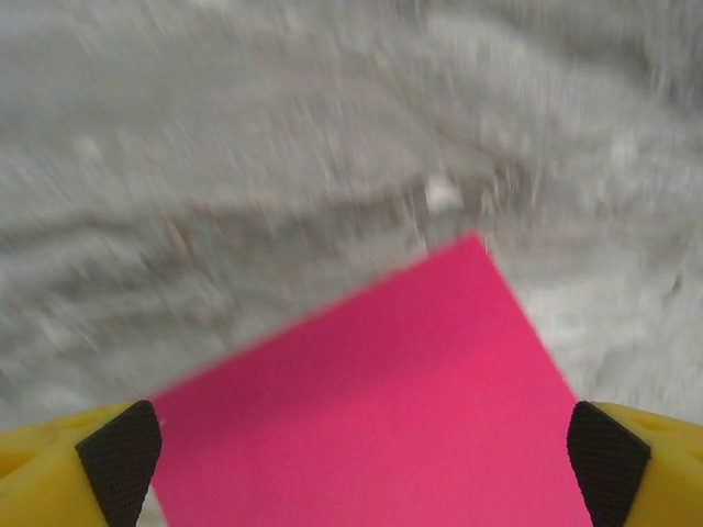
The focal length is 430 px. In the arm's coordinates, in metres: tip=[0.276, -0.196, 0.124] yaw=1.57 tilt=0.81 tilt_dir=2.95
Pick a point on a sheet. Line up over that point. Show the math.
Sheet: pixel (374, 406)
Spot straight below the gripper: (315, 422)
Error right in the picture ≈ 0.027 m
Error up in the picture ≈ 0.007 m
Picture right, in the arm's axes = (cos(yaw), sin(yaw)) = (cos(1.57), sin(1.57)) = (0.001, 1.000)
Picture up, in the arm's axes = (-sin(yaw), cos(yaw)) = (-1.000, 0.001)
Move = error right × picture right + error up × picture up = 0.027 × (0.001, 1.000) + 0.007 × (-1.000, 0.001) = (-0.007, 0.027) m
Target = tip + move = (0.276, -0.196) + (-0.007, 0.027) = (0.269, -0.169) m
Distance to move = √((-0.007)² + 0.027²) = 0.028 m
Lined up before moving (within 0.02 m)? 0.028 ≥ 0.02, so no
